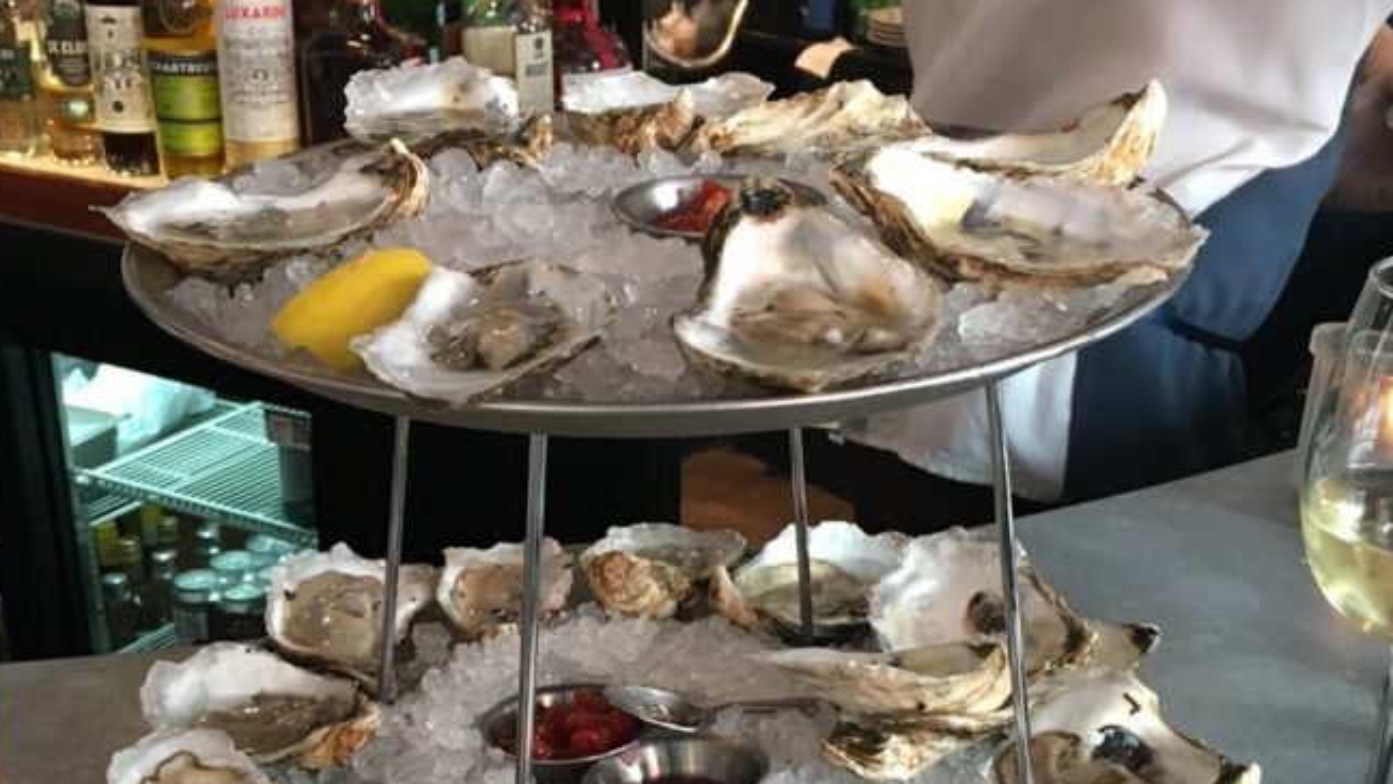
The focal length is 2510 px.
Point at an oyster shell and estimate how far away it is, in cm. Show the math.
Position in the image: (1017, 222)
Opposite edges: (832, 182), (1193, 253)
Apparent size = sqrt((1193 - 832)^2 + (253 - 182)^2) = 368 px
Physical size ≈ 10.0 cm
Depth = focal length * physical size / apparent size = 2510 * 10.0 / 368 = 68.2 cm
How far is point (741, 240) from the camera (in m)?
0.659
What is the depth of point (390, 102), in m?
0.834
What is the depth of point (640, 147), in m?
0.786
